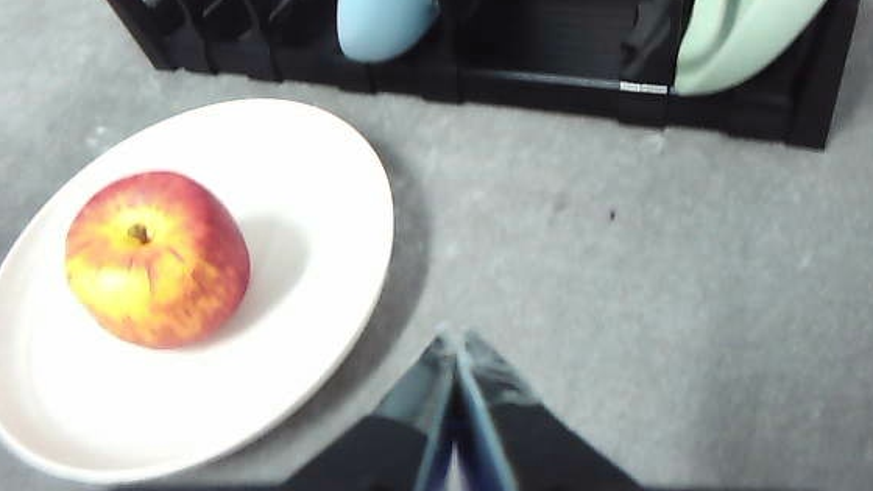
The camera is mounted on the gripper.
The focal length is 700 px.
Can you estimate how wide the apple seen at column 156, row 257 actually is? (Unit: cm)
7.5 centimetres
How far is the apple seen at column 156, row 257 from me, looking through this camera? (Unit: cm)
27.5 centimetres
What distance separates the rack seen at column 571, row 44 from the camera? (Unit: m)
0.385 metres
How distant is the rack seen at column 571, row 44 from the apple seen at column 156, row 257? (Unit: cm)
23.8 centimetres
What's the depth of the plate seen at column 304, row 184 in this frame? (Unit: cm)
36.1 centimetres
